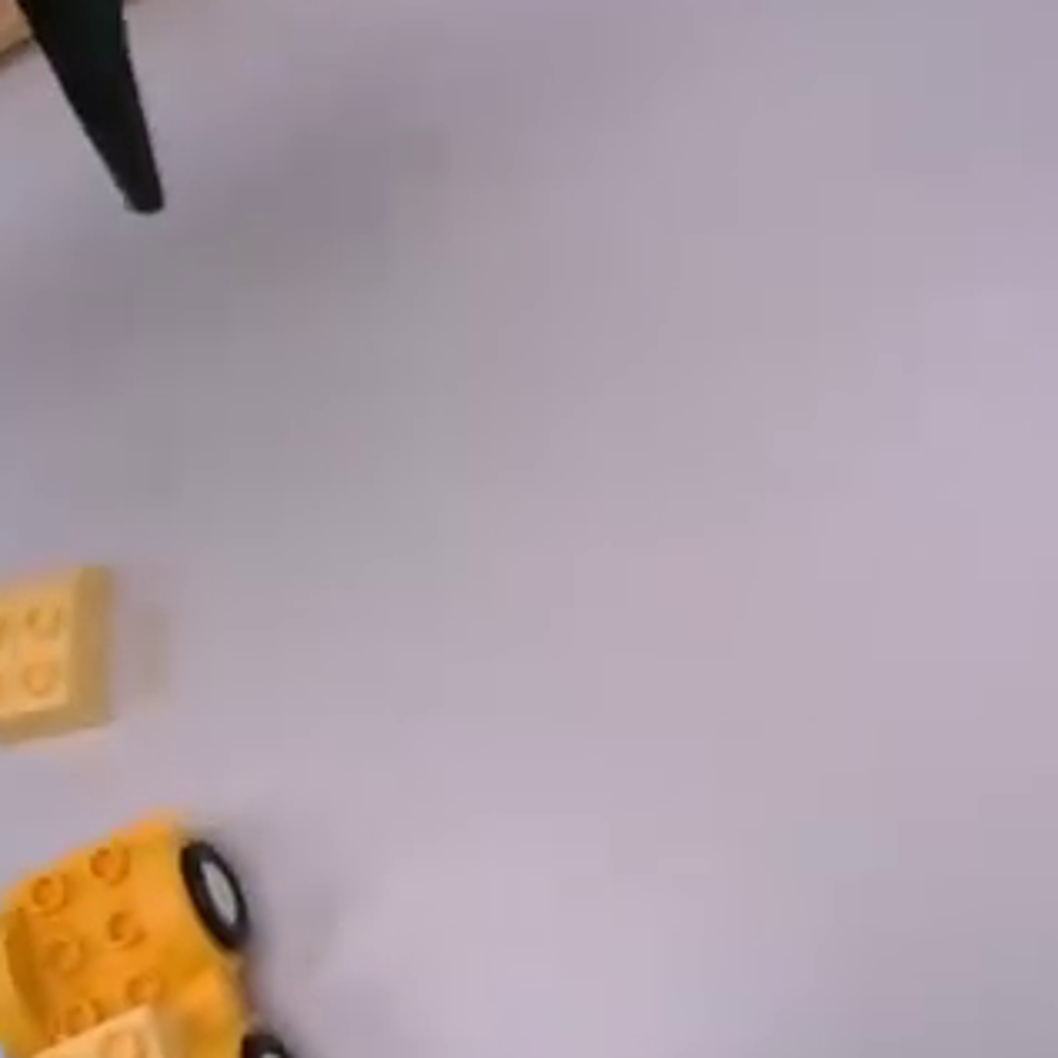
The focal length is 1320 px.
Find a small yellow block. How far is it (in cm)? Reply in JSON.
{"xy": [35, 635], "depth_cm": 34.4}
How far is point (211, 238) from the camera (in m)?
0.415
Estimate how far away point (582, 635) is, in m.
0.336
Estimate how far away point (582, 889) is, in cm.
31.0
